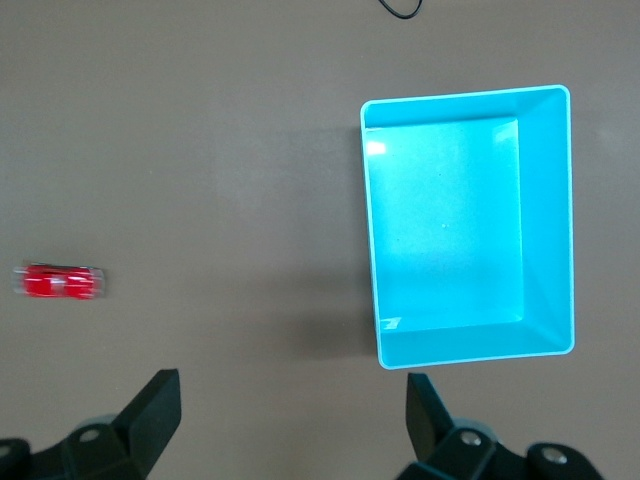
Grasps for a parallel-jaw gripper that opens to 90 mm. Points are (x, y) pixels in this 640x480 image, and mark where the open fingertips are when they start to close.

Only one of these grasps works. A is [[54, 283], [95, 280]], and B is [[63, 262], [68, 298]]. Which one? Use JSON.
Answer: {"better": "B", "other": "too_narrow"}

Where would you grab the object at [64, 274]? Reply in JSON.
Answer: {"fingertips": [[64, 261], [64, 300]]}

